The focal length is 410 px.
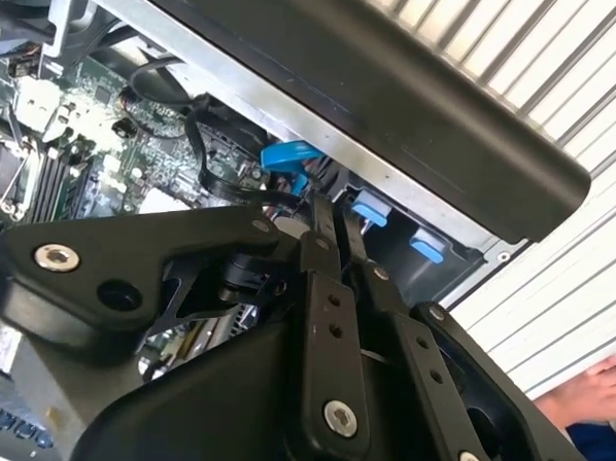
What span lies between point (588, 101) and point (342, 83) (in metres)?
0.235

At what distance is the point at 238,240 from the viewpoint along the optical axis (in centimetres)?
10.3

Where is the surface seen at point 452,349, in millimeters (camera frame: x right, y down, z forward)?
(38, 31, 107)

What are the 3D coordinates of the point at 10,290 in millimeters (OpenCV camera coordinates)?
(-47, 9, 64)

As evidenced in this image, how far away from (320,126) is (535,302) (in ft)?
1.083

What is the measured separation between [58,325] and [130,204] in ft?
1.074

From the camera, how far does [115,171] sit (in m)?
0.351

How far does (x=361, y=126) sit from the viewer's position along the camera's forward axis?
0.485 ft

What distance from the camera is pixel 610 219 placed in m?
0.324

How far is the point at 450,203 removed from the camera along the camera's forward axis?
0.522 feet

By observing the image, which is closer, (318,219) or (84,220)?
(84,220)

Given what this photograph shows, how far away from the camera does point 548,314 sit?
15.17 inches

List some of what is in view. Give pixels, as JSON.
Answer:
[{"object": "thin black wire", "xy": [244, 190]}]

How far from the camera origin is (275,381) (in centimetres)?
7.6

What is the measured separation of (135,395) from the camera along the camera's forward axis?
62 millimetres

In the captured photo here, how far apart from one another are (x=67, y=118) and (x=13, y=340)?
322mm

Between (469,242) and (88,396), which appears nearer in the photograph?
(88,396)
